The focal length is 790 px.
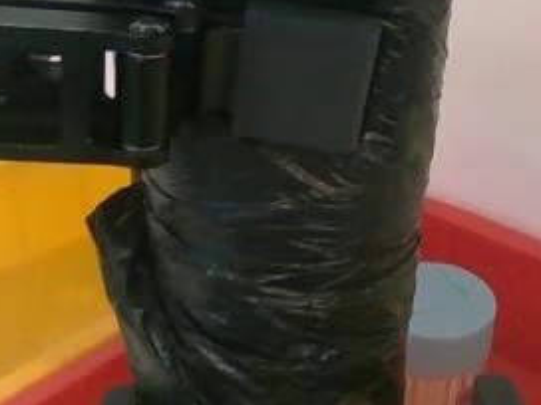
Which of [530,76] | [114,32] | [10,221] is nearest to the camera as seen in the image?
[114,32]

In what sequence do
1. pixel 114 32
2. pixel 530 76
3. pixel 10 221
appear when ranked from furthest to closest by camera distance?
1. pixel 10 221
2. pixel 530 76
3. pixel 114 32

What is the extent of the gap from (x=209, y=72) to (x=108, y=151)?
0.66 inches

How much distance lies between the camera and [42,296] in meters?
0.429

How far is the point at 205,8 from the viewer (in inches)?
4.03

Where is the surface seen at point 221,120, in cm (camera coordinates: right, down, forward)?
(-0.6, -1.1, 10.5)

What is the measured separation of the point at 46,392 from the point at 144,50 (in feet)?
0.678

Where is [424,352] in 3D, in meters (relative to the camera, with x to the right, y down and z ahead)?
(0.055, 0.054, 0.278)

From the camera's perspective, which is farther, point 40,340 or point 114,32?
point 40,340

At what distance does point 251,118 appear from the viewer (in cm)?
10.2

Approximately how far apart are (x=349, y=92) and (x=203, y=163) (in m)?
0.023

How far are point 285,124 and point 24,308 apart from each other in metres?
0.353

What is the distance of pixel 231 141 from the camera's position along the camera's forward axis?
106mm

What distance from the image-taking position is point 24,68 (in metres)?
0.099

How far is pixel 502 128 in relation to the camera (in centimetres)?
38.0

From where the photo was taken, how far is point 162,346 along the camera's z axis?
13.3cm

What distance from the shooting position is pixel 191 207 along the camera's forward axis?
11.4 cm

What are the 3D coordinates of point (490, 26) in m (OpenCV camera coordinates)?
(0.101, -0.081, 0.363)

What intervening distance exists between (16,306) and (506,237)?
257 mm

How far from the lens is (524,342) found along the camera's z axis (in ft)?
1.199

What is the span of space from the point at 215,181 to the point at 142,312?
0.035 m
